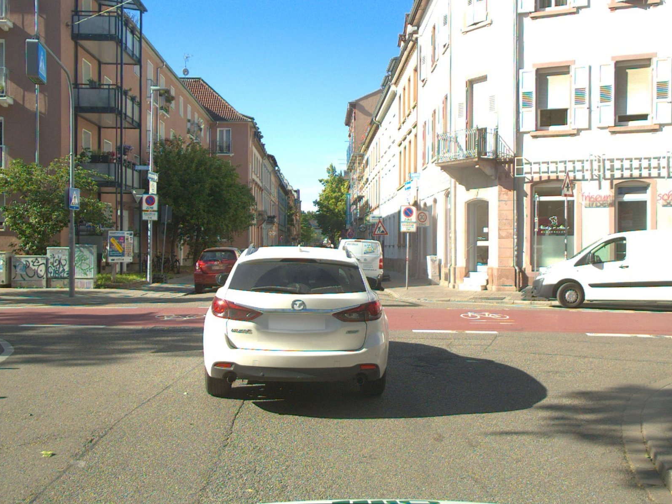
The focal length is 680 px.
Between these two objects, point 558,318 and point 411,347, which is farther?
point 558,318

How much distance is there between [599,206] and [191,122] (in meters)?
36.6

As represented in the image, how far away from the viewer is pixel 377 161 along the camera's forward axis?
5730cm

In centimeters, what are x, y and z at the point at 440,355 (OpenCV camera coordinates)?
(145, 136, 937)

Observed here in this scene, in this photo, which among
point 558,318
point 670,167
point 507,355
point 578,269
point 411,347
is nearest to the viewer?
point 507,355

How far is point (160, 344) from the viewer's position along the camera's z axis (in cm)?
1013

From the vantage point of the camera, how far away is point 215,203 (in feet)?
121

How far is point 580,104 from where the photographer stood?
21.8 m

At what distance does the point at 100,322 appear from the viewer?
505 inches

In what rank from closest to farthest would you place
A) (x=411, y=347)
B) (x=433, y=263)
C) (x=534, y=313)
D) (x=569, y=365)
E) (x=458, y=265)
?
1. (x=569, y=365)
2. (x=411, y=347)
3. (x=534, y=313)
4. (x=458, y=265)
5. (x=433, y=263)

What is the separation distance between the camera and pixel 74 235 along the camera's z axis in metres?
27.4

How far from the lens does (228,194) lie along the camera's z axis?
36.5m

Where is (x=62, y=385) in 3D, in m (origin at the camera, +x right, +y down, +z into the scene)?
(-2.86, 1.33, 7.17)

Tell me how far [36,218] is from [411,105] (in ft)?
68.6

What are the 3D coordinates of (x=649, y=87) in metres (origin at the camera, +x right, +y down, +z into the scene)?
(9.91, -4.95, 21.21)

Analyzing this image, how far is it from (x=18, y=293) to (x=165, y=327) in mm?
11144

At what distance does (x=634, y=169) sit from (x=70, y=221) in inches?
756

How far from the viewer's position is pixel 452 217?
973 inches

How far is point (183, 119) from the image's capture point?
49.8 metres

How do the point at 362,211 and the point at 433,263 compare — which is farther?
the point at 362,211

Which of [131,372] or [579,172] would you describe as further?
[579,172]

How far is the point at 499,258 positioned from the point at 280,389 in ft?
57.3

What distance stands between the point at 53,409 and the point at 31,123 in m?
22.9
